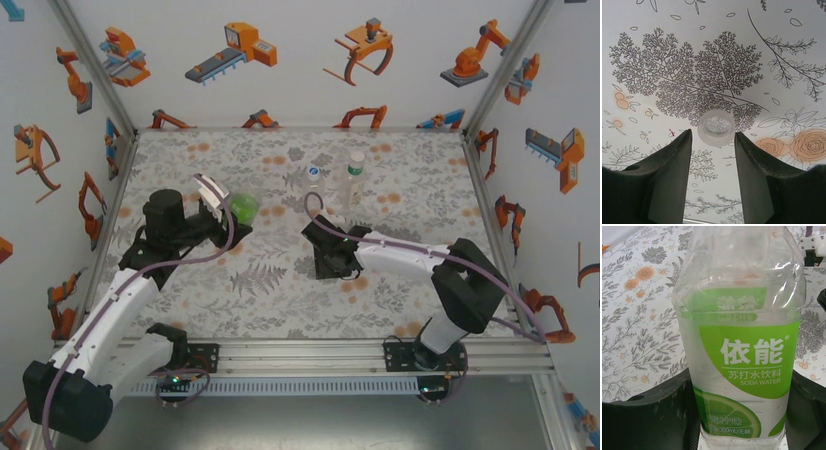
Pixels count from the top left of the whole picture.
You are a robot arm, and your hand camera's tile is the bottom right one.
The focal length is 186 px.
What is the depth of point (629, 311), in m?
0.399
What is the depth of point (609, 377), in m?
0.347
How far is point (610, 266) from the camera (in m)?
0.445
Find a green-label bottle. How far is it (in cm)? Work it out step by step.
Location: (742, 344)
Opposite edges: (682, 339), (796, 339)
Apparent span = 796 - 682 = 114 px
True span ≈ 4.9 cm
Distance = focal length · true span / apparent span = 186 · 4.9 / 114 = 8.0 cm
